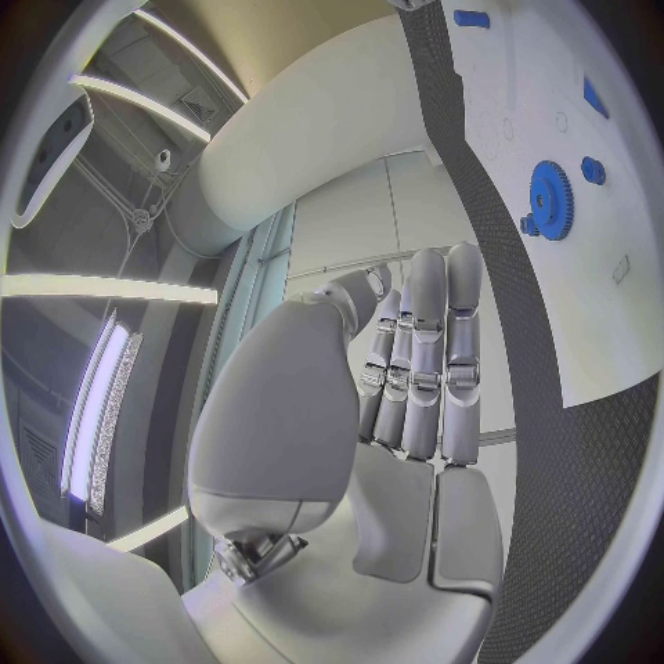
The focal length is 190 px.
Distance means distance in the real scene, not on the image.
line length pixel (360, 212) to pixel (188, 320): 1.59 meters.
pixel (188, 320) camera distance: 1.33 meters.
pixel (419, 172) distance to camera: 1.24 meters.
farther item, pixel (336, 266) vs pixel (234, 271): Pixel (234, 271).
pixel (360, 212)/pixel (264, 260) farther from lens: Pixel (264, 260).
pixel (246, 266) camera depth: 1.93 meters.
